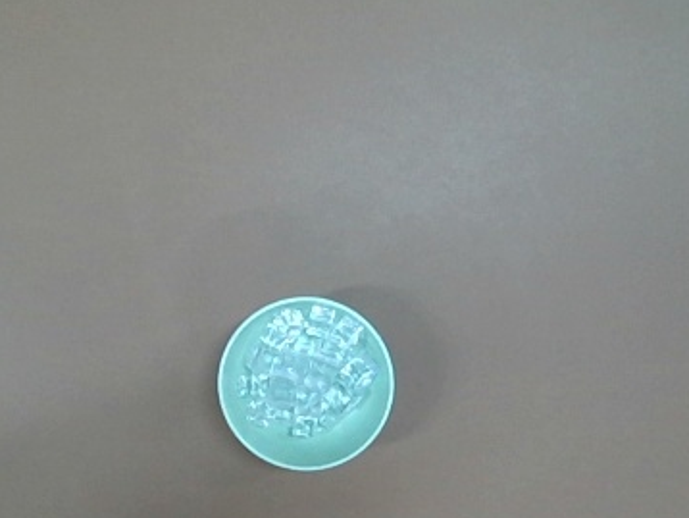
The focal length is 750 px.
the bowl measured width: 137 mm.
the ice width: 98 mm.
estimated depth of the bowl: 593 mm.
